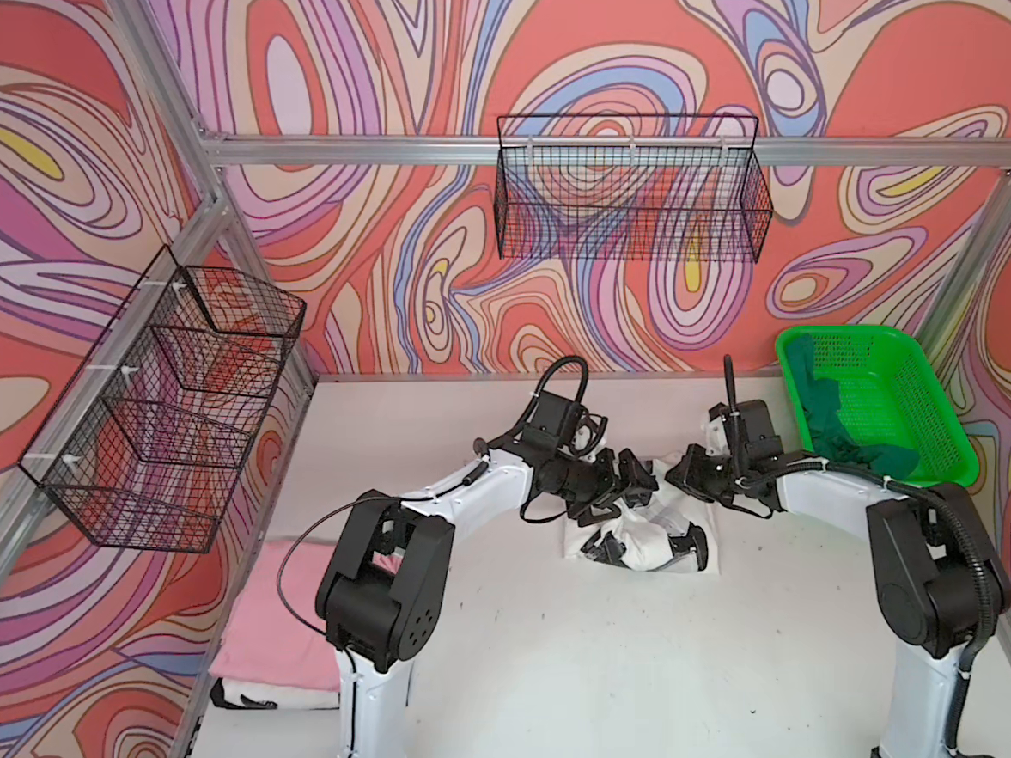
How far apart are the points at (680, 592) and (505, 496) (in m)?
0.387
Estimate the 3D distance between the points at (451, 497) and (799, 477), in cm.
38.9
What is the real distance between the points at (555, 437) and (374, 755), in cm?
39.4
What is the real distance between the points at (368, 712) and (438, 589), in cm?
14.0
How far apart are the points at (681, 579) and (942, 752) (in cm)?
40.6
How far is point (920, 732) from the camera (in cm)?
60.9
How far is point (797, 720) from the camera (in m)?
0.834
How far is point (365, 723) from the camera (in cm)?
58.7
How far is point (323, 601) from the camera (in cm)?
54.3
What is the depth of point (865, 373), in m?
1.237
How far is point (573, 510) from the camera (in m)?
0.890
